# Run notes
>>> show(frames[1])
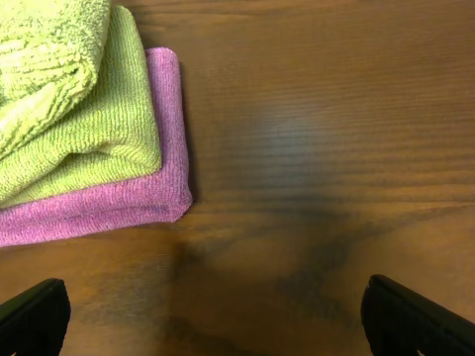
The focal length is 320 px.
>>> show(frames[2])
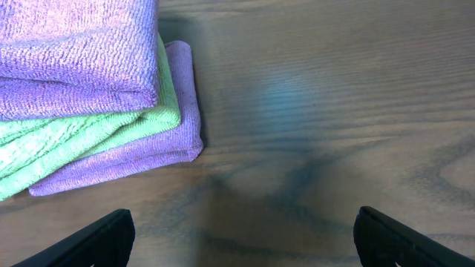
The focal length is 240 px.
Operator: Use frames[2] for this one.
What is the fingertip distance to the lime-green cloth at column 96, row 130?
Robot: 12.1cm from the fingertips.
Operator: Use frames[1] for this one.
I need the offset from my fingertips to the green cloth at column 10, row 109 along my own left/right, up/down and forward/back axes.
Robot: It's 8.3cm left, 3.9cm up and 6.2cm forward.
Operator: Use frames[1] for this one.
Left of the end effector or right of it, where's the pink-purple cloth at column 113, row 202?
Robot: Easy: left.
